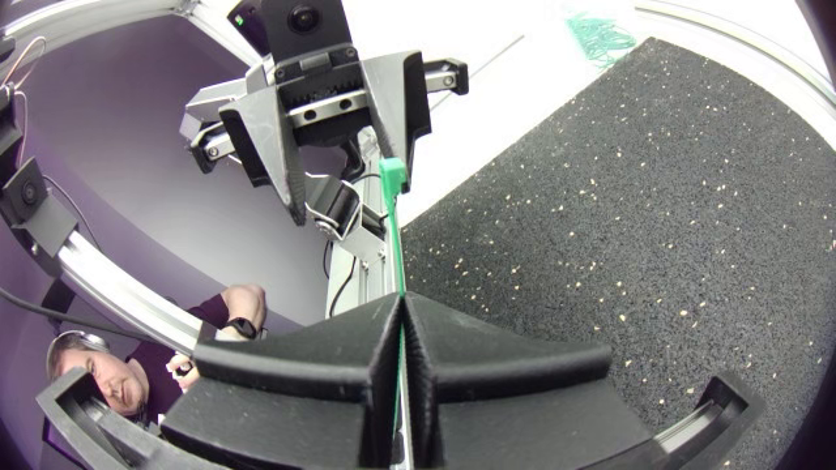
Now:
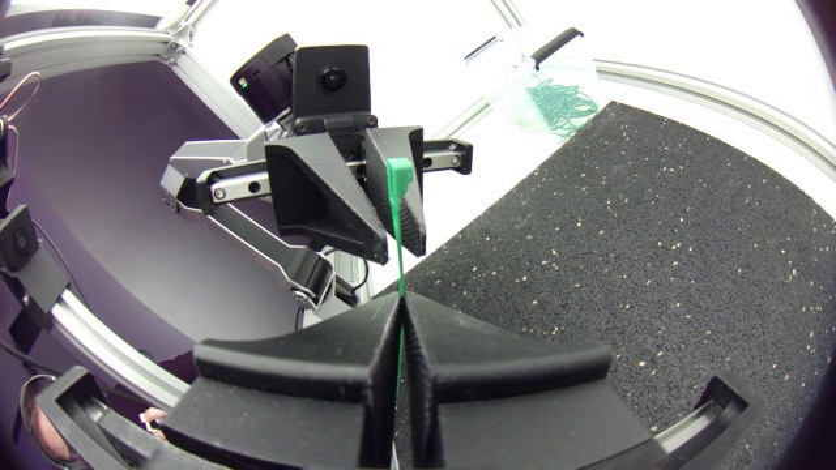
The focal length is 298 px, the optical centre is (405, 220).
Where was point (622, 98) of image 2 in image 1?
[661, 35]
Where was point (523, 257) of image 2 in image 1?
[559, 186]
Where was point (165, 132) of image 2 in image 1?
[185, 80]
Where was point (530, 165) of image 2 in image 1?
[569, 94]
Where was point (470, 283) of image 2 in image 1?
[503, 212]
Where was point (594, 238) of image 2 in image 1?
[636, 170]
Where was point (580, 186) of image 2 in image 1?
[620, 116]
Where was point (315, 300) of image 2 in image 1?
[339, 231]
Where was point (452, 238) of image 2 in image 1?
[485, 166]
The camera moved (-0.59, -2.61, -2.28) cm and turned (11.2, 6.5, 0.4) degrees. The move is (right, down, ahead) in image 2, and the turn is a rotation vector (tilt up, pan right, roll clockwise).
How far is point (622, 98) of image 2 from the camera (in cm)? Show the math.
Match in image 1: (661, 35)
Lens distortion: too large to triangulate
Depth ≈ 42.0 cm
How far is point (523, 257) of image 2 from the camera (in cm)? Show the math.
Match in image 1: (559, 186)
Lens distortion: too large to triangulate
Depth ≈ 36.9 cm
